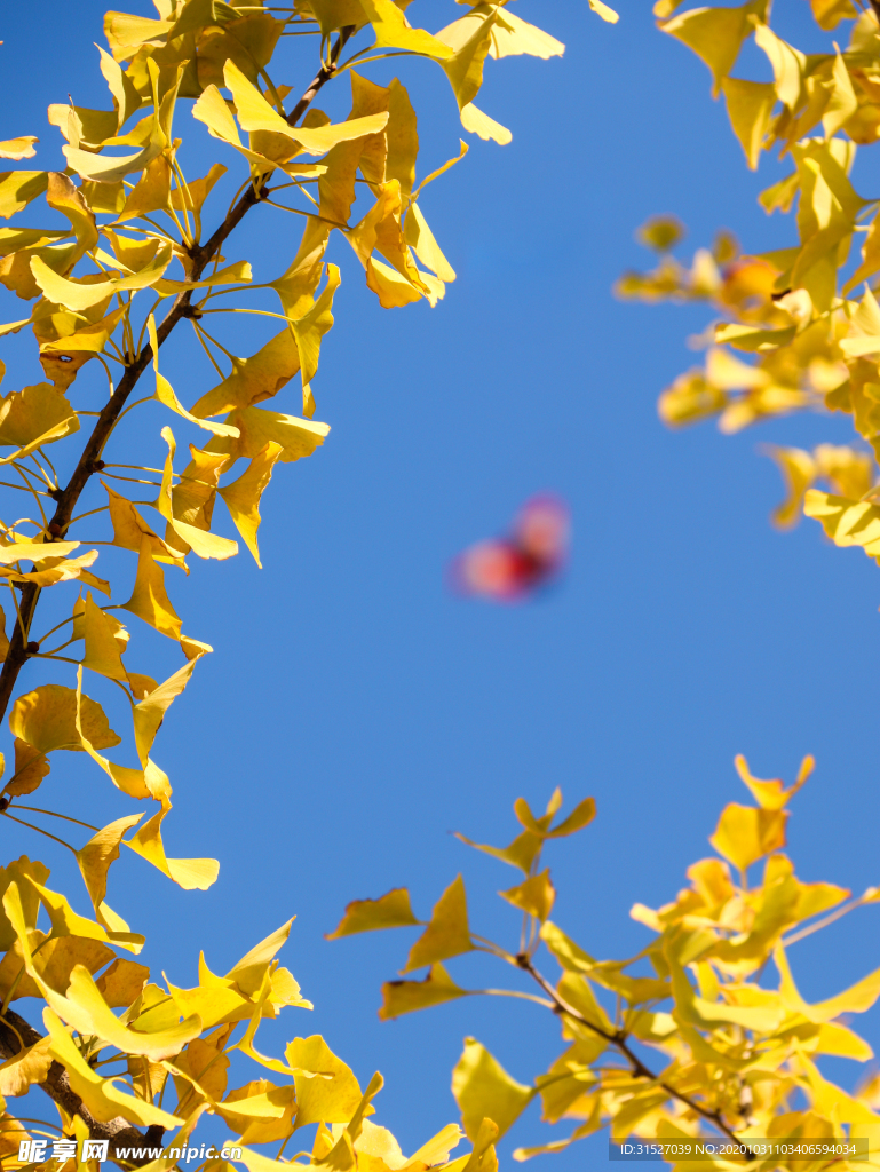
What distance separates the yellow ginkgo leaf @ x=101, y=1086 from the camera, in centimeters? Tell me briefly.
The depth is 50.1 cm.
